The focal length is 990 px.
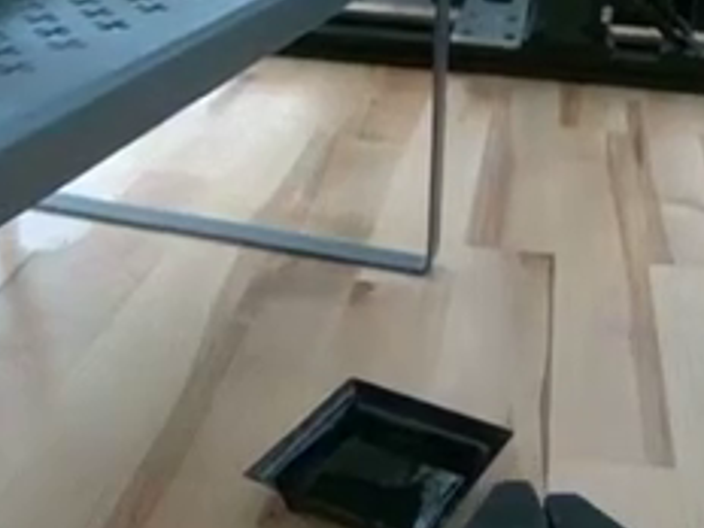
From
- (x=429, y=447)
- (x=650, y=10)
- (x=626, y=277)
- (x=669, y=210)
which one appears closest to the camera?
(x=429, y=447)

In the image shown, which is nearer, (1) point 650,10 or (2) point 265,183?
(2) point 265,183

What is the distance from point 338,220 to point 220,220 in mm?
59

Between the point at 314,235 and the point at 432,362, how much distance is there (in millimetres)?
128

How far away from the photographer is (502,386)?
37.5 centimetres

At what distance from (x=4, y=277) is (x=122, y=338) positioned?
0.259 ft

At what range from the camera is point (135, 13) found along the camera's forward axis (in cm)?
22.1

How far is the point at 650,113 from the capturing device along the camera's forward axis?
27.09 inches

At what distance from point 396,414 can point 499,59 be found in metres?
0.491

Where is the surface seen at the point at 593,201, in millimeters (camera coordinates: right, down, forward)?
(135, -34, 543)

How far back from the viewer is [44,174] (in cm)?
16.5

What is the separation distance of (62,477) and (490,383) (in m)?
0.158

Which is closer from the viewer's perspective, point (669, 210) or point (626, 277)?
point (626, 277)

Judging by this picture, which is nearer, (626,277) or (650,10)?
(626,277)

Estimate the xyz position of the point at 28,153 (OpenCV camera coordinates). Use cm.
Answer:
(-4.9, -1.7, 16.1)

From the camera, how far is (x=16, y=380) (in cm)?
38.0

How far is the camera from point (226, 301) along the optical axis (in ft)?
1.432

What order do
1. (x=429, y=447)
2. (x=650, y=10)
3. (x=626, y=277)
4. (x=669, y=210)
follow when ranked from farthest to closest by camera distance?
(x=650, y=10)
(x=669, y=210)
(x=626, y=277)
(x=429, y=447)

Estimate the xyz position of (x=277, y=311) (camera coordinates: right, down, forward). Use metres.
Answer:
(-0.031, 0.021, 0.428)

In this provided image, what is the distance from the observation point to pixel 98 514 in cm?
31.4

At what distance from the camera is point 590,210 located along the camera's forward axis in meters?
0.533

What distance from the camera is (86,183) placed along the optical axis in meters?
0.550

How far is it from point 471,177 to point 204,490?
0.991 feet
